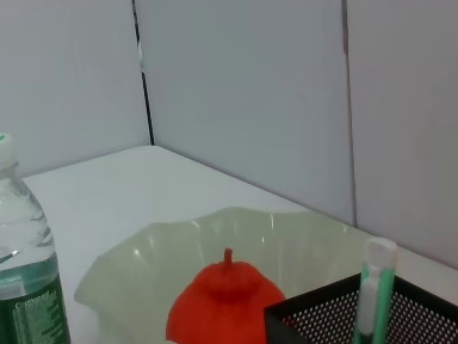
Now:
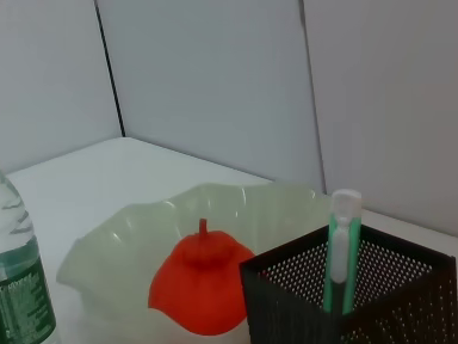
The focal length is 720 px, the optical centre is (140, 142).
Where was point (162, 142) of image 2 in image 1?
[191, 155]
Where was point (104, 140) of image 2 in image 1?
[132, 147]
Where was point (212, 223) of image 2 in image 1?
[238, 253]
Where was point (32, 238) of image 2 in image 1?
[52, 254]
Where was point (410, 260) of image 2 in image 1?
[445, 320]
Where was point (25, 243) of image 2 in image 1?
[45, 258]
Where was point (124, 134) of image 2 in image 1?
[153, 142]
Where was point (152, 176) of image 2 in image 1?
[178, 190]
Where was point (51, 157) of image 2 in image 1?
[79, 161]
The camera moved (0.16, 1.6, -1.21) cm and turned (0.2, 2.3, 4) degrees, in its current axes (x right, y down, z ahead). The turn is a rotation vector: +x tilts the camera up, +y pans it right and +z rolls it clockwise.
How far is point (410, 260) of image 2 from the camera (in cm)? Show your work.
Same point in image 1: (445, 320)
Lens distortion: small
Without the rotation = (445, 320) rotated by (-0.2, -2.3, -4) degrees = (423, 299)
Disparity in y = 299 - 260 = 39 px
Pixels from centre = 299 - 142 = 157 px
Depth = (focal length · move down - pixels from centre · move ahead) / disparity = (720 · 1.6 - 157 · (-1.21)) / 39 = (1152 - (-189.97)) / 39 = 1341.97 / 39 = 34.4 cm
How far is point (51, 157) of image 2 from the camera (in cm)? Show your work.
Same point in image 1: (79, 161)
Lens distortion: small
Without the rotation = (79, 161) rotated by (-0.2, -2.3, -4) degrees = (51, 169)
Disparity in y = 169 - 157 = 12 px
Pixels from centre = 169 - 142 = 27 px
Depth = (focal length · move down - pixels from centre · move ahead) / disparity = (720 · 1.6 - 27 · (-1.21)) / 12 = (1152 - (-32.67)) / 12 = 1184.67 / 12 = 98.7 cm
